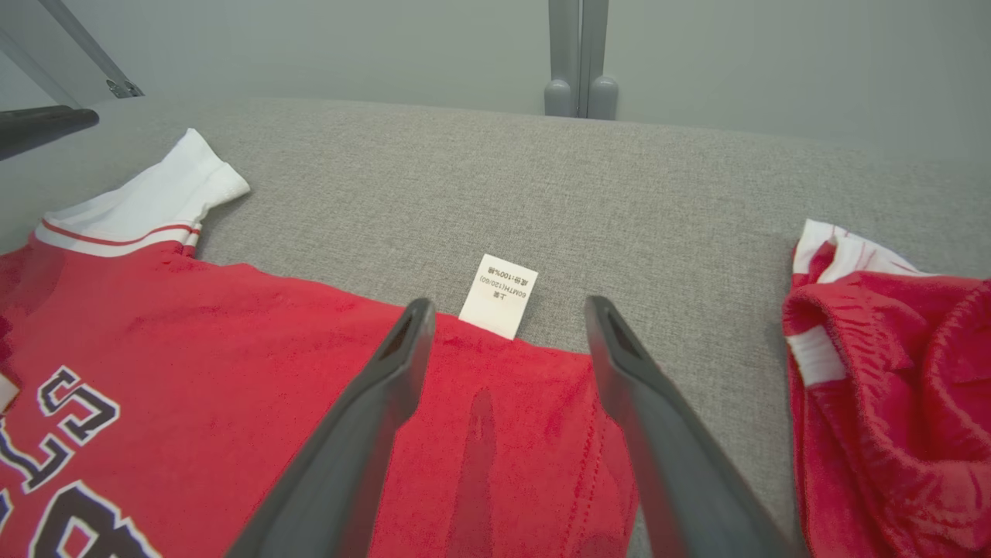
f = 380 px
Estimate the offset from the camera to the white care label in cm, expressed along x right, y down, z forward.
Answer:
(0.1, 1.0, 16.1)
